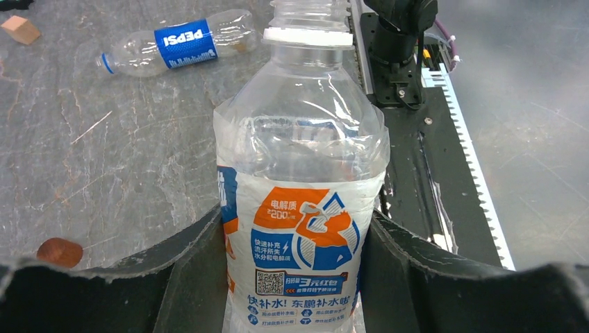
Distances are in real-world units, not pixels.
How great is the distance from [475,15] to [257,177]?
58.9 cm

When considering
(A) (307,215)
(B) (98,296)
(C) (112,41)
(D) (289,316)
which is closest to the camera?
(B) (98,296)

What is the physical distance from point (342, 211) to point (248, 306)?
0.188 feet

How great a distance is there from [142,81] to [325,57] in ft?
1.505

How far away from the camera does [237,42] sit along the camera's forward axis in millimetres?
463

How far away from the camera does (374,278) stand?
0.101m

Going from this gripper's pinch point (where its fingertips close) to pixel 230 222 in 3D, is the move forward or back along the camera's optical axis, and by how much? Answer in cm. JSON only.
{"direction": "back", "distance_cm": 4.4}

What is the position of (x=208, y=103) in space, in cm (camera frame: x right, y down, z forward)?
(-13.2, -9.3, 43.7)

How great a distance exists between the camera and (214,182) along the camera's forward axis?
379mm

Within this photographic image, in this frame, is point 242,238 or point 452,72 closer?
point 242,238

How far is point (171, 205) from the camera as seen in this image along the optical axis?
1.198 feet

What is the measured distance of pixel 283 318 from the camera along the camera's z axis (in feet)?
0.387

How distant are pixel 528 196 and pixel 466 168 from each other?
7.6cm

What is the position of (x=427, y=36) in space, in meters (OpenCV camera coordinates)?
(0.212, -0.216, 0.492)

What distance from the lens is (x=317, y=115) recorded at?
0.298 feet

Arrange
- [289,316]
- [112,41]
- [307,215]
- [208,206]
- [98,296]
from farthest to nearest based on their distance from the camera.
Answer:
[112,41]
[208,206]
[289,316]
[307,215]
[98,296]

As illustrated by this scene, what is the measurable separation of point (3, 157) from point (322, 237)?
50.8 cm

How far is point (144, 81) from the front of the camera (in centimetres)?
46.2

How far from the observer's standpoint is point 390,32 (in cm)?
40.4

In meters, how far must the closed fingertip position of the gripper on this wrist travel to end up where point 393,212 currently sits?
0.237

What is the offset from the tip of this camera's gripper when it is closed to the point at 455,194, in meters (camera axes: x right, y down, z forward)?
(0.190, 0.014, 0.211)

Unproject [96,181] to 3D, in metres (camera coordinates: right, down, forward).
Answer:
(-0.261, 0.018, 0.382)

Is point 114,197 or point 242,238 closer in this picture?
point 242,238

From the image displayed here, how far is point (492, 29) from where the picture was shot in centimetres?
49.5

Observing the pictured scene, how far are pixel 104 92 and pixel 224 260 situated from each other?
458 millimetres

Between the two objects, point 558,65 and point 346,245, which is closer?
point 346,245

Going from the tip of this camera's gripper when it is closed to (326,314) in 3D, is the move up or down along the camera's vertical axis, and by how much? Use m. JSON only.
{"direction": "down", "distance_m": 0.040}
